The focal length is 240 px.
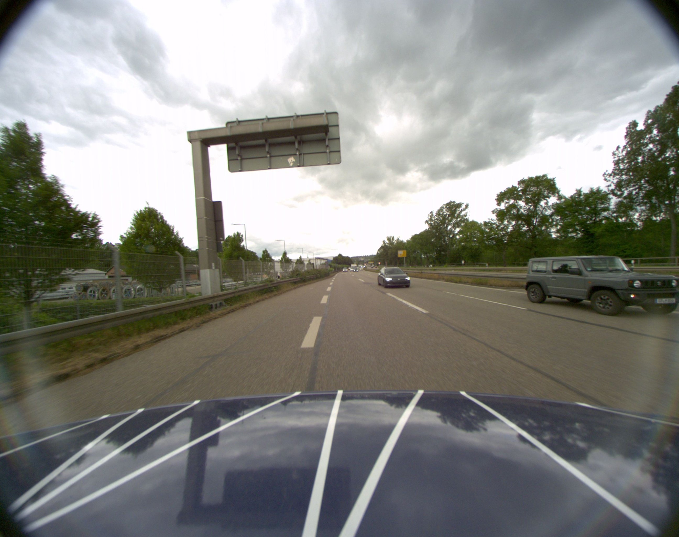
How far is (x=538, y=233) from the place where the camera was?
38598 mm

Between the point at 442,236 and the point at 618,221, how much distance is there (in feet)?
140

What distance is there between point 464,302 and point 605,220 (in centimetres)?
3341

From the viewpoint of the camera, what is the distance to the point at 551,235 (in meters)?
37.6

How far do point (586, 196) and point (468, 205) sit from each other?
3780 centimetres

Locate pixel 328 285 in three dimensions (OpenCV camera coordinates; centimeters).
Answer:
(-113, 133, 2178)

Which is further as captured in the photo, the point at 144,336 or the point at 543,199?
the point at 543,199

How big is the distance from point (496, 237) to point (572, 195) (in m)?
9.67

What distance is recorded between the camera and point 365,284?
1983 cm

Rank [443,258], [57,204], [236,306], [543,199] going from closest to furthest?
[57,204] < [236,306] < [543,199] < [443,258]

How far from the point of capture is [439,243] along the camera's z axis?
67.2 metres

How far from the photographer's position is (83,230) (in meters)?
7.98

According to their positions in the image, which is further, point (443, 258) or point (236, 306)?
point (443, 258)

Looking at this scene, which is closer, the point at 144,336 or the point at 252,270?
the point at 144,336

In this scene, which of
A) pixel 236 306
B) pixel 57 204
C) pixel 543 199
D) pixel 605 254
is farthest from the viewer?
pixel 543 199

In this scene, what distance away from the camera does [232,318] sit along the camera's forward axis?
8.46m

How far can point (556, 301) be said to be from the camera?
314 inches

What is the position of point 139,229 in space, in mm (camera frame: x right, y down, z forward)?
(-12503, -2611, 14832)

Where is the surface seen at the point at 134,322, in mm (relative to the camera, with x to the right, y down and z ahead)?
(-4805, 1206, 5558)

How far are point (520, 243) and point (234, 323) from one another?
51.3 m

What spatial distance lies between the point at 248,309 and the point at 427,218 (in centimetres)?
6808

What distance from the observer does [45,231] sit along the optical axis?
6.61 meters

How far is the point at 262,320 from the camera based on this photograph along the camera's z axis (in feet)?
25.9
